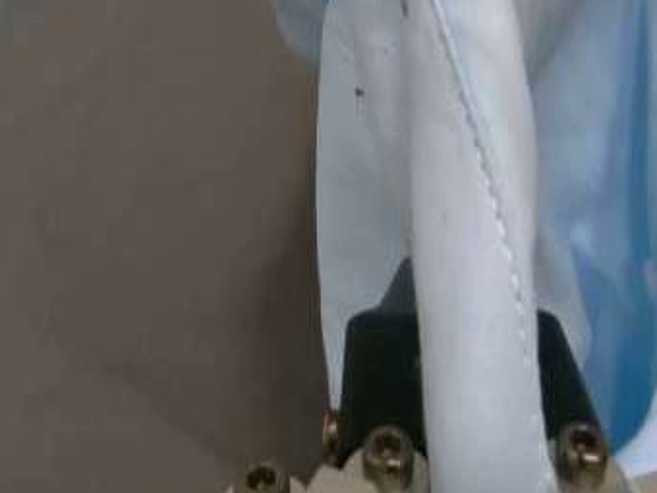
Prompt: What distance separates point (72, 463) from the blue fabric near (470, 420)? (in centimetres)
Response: 22.6 cm.

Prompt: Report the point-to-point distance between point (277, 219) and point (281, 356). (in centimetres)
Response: 6.9 cm.

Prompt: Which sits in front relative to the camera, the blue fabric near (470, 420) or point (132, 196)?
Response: The blue fabric near (470, 420).

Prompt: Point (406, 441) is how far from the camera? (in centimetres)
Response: 9.5 cm.

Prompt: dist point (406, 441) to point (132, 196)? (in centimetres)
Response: 28.9 cm.

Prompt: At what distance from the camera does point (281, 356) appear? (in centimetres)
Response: 29.5 cm.

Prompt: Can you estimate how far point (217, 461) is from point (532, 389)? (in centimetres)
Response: 19.9 cm.

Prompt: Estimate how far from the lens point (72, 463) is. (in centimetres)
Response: 26.9 cm.

